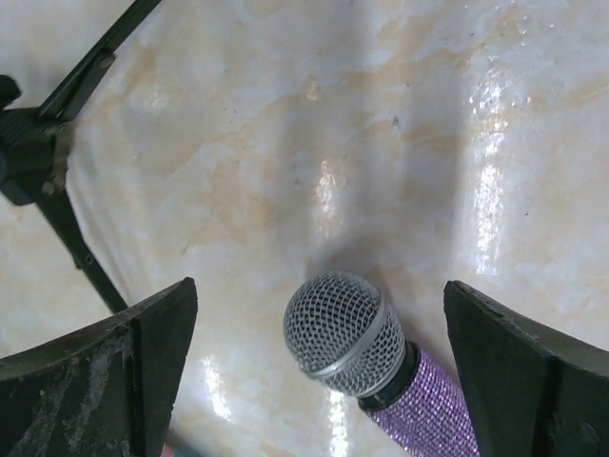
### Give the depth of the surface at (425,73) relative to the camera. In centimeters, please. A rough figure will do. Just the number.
17

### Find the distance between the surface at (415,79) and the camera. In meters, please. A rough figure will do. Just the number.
0.17

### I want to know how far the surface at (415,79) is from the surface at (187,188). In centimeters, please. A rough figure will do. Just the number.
12

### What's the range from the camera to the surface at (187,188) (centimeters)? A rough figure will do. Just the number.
21

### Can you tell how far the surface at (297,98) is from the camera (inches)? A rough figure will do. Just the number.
7

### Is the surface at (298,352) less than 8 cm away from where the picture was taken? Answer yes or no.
no

